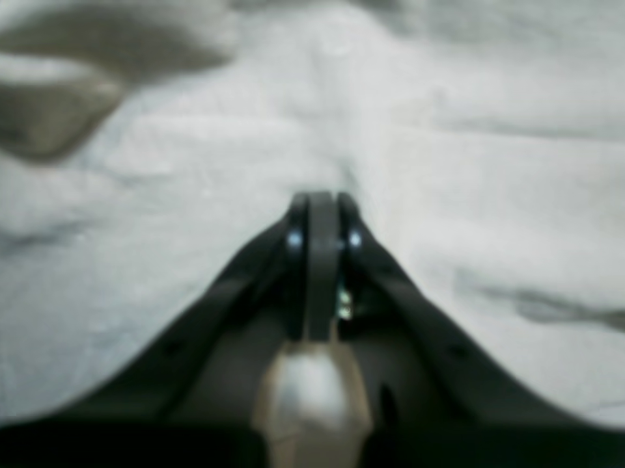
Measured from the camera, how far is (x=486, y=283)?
127mm

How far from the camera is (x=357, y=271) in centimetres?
8.8

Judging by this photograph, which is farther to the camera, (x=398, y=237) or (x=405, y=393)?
(x=398, y=237)

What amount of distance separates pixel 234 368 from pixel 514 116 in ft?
0.413

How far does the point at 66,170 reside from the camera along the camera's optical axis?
11.8cm

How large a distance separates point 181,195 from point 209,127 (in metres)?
0.026

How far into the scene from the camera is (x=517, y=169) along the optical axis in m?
0.127

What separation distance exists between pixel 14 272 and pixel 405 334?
5.09 inches

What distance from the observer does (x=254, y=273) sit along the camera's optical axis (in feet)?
0.276

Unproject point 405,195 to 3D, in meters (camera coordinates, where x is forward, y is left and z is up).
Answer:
(0.127, -0.033, 0.014)

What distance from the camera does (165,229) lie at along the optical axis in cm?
12.4

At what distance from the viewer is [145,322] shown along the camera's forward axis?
4.80 inches

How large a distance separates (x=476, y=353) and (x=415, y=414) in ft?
0.053

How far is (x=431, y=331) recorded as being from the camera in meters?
0.067

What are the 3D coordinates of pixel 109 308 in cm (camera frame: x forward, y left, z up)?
(12.3, 7.1, -2.6)

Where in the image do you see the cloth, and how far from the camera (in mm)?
(510, 195), 128 mm

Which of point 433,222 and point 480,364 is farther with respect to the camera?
point 433,222
